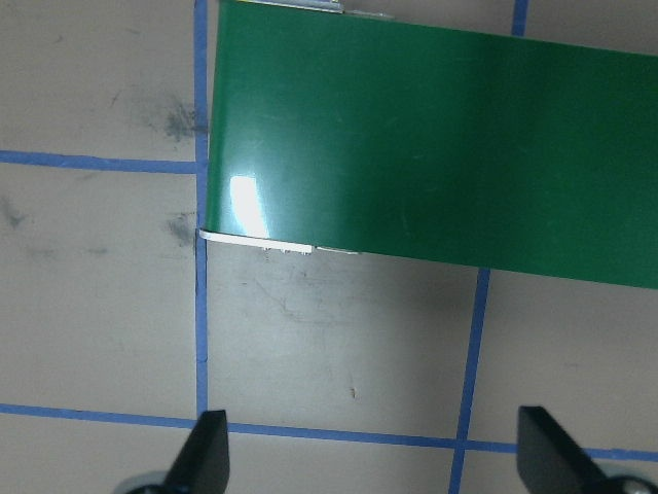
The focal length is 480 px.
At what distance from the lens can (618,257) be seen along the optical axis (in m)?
0.330

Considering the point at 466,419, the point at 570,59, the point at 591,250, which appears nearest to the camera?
the point at 570,59

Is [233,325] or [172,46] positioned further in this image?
[233,325]

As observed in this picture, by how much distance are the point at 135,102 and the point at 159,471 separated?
34.0 centimetres

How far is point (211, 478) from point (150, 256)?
1.034 feet

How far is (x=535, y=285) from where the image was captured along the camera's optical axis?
1.325ft

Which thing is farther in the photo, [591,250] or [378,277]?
[378,277]

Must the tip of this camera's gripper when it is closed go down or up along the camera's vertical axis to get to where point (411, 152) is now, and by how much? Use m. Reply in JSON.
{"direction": "up", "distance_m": 0.121}

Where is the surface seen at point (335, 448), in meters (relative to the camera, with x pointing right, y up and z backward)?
(0.002, -0.188, -0.444)

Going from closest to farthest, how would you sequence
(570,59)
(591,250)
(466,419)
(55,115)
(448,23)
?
(570,59), (591,250), (448,23), (55,115), (466,419)

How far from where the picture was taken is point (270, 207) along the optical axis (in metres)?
0.327

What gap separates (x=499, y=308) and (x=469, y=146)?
16.0 centimetres

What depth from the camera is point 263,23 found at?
30.3cm

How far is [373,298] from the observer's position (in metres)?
0.411

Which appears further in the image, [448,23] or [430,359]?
[430,359]

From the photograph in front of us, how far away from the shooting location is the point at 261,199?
32.6 centimetres

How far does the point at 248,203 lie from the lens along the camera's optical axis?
1.074 feet

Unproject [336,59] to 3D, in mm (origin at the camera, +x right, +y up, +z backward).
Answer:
(2, 121, -307)

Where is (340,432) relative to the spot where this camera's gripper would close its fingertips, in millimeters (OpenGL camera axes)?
(-5, -114, -280)

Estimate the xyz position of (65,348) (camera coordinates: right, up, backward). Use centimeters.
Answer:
(-24.4, -9.3, -43.2)

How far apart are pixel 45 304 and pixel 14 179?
111mm

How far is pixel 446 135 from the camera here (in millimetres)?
316

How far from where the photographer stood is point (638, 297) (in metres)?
0.404

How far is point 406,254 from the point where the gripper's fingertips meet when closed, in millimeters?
181

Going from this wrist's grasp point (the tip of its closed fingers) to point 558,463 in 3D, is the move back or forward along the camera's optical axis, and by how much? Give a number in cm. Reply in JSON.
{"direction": "back", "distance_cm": 4.3}

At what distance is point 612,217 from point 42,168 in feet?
1.455

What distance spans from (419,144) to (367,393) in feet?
0.762
